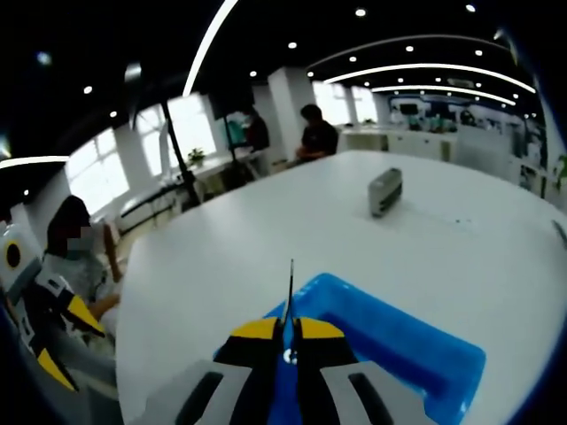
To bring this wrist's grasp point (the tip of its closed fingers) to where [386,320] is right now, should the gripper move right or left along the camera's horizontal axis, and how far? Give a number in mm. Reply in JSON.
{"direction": "right", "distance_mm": 72}

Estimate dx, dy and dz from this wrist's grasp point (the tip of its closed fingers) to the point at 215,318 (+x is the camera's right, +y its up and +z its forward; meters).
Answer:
(-0.091, -0.052, 0.074)

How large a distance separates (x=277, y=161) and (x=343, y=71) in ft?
10.20

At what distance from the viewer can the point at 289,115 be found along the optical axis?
3.25m

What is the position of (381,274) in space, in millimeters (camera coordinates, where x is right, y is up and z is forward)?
(120, -62, 210)

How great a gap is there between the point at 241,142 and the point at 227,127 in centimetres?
21.0

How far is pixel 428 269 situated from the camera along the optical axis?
190 mm

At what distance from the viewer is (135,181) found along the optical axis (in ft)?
9.26

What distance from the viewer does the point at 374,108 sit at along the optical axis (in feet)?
16.31

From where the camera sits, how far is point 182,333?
180 millimetres

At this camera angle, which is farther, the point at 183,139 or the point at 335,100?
the point at 335,100

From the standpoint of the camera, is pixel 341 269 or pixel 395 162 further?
pixel 395 162

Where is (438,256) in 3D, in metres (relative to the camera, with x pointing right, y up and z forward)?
(0.217, -0.044, 0.202)

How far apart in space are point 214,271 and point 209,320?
0.326 ft

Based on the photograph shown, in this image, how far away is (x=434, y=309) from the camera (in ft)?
0.46

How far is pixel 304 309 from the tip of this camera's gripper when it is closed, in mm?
32

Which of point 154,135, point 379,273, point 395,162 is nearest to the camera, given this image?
point 379,273

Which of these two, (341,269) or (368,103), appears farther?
(368,103)

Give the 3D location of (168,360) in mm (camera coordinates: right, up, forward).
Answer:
(-137, -157, 143)

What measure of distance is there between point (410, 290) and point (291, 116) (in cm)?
378.2

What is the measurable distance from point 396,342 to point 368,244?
173 millimetres

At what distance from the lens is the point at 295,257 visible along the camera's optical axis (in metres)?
0.28

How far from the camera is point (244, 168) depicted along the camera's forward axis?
2.18 meters

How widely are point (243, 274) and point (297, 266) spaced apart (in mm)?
80

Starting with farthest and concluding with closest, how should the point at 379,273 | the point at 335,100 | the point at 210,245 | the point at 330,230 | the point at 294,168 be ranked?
the point at 335,100 → the point at 294,168 → the point at 210,245 → the point at 330,230 → the point at 379,273

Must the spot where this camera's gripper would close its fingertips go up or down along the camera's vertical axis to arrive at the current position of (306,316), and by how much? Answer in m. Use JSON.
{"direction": "down", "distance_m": 0.022}

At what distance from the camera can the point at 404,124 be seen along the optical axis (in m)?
3.75
